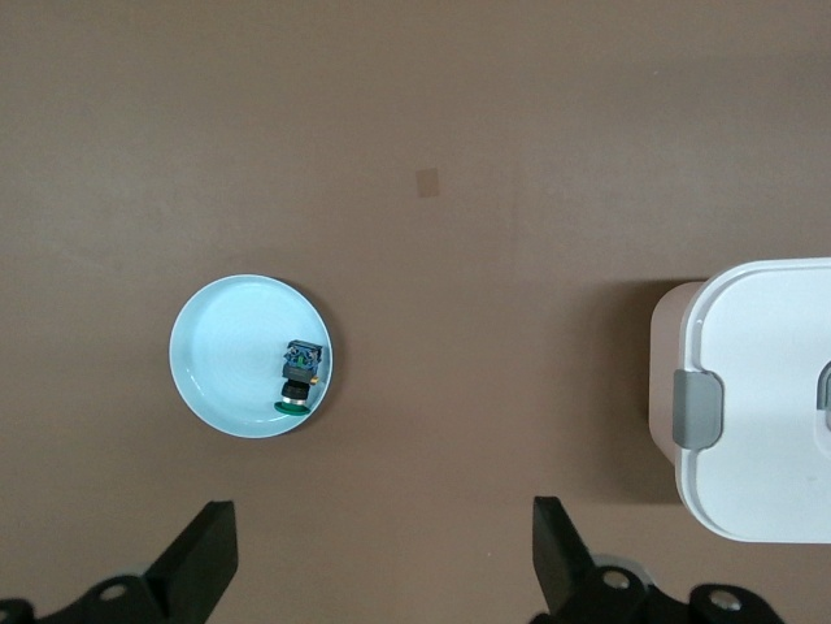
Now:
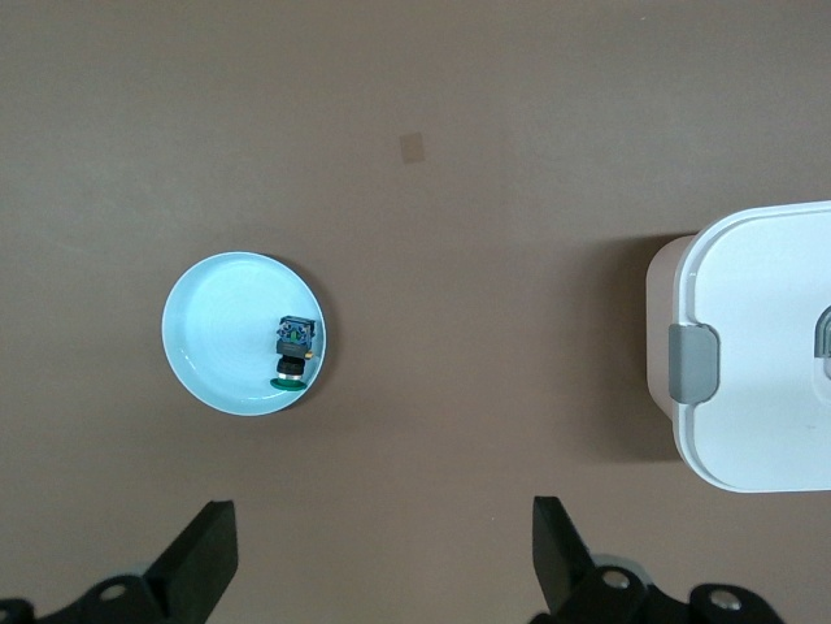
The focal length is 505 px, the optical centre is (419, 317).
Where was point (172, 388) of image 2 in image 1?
[174, 405]
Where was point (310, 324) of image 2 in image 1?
[318, 349]
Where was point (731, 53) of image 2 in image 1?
[739, 110]
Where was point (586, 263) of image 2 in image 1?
[592, 303]
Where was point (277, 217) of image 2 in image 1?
[291, 243]
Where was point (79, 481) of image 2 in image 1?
[73, 496]
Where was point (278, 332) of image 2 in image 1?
[285, 356]
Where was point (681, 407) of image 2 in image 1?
[684, 452]
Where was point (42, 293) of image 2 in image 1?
[52, 304]
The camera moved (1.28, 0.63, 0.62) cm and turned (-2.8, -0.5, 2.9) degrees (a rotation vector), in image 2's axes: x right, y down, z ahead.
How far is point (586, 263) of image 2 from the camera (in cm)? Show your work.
Same point in image 1: (592, 303)
Lens distortion: small
With the camera's turn undone = (592, 303) rotated by (2.8, 0.5, -2.9) degrees = (596, 269)
Shift in x = 596 - 586 = 10 px
Pixels from centre = 596 - 419 = 177 px
Depth = (focal length · move right - pixels from centre · move ahead) / shift = (505 · 1.28 - 177 · 0.62) / 10 = (646.4 - 109.74) / 10 = 536.66 / 10 = 53.7 cm
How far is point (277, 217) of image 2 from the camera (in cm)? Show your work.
Same point in image 1: (291, 243)
Lens distortion: small
With the camera's turn undone = (291, 243) rotated by (2.8, 0.5, -2.9) degrees = (290, 224)
Shift in x = 290 - 277 = 13 px
Pixels from centre = 290 - 419 = -129 px
Depth = (focal length · move right - pixels from centre · move ahead) / shift = (505 · 1.28 - (-129) · 0.62) / 13 = (646.4 - (-79.98)) / 13 = 726.38 / 13 = 55.9 cm
